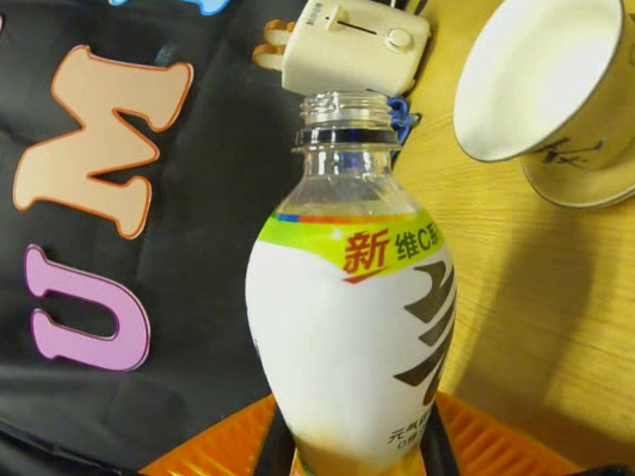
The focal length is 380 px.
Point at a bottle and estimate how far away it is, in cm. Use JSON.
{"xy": [351, 264], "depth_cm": 8.4}
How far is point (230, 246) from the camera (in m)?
0.657
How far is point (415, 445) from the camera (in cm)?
10.7
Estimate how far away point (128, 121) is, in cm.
58.6
